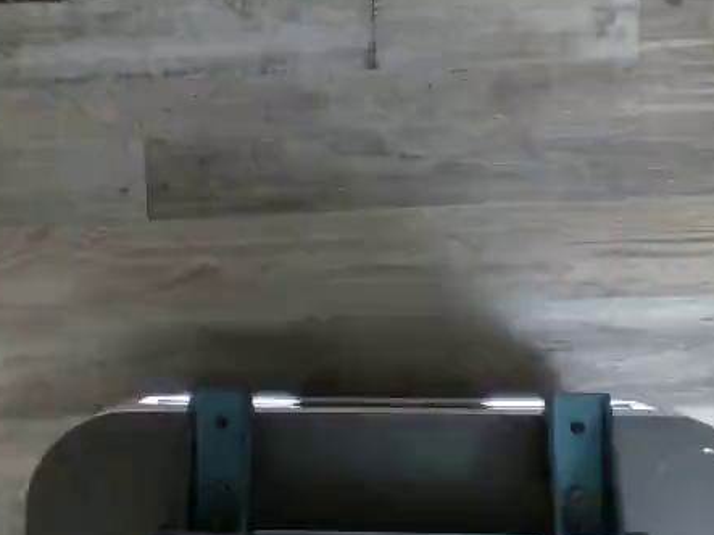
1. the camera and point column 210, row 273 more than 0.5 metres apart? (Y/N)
Y
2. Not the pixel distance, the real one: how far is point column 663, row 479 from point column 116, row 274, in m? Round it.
roughly 0.57 metres
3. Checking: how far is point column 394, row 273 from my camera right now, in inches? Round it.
39 inches from the camera.
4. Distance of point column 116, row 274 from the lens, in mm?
About 985 millimetres from the camera.
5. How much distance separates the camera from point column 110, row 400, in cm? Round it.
Approximately 98 centimetres.
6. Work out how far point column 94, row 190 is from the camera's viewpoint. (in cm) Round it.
98 centimetres.
